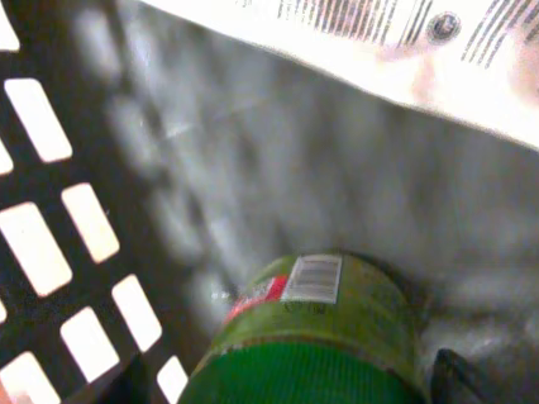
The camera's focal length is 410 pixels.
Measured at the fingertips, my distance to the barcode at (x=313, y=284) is 0.03 m.
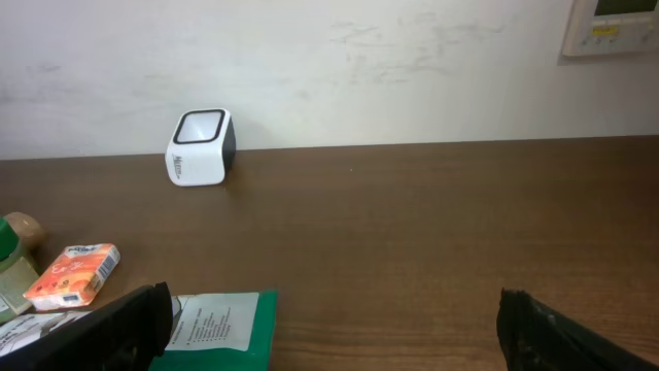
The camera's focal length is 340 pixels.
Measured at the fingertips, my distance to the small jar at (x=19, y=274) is 0.36 m.
